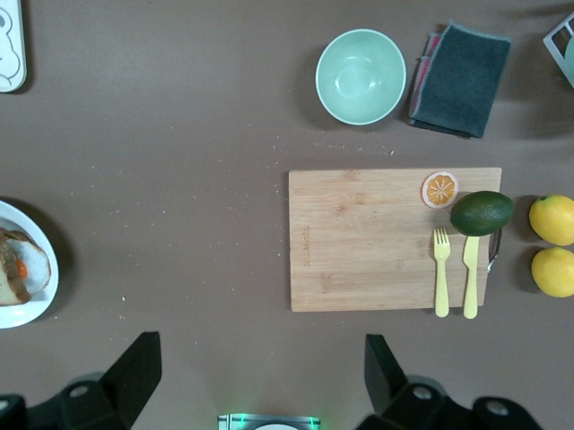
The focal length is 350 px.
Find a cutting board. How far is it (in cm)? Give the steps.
Location: (361, 224)
Opposite edges: (394, 169), (397, 308)
Apparent size = √((397 - 394)² + (308 - 169)²) = 139 px
True size ≈ 23.5 cm
Distance from the camera = focal length × true size / apparent size = 350 × 23.5 / 139 = 59.2 cm
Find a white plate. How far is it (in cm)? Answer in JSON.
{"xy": [16, 315], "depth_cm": 56.4}
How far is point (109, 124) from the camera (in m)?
0.52
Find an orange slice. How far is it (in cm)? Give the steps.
Location: (439, 192)
Opposite edges: (421, 190), (457, 190)
Apparent size = 457 - 421 = 36 px
True size ≈ 5.6 cm
Distance from the camera = focal length × true size / apparent size = 350 × 5.6 / 36 = 54.4 cm
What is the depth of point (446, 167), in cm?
53.3
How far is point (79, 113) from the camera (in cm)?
51.5
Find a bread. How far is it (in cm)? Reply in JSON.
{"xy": [14, 293], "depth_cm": 51.9}
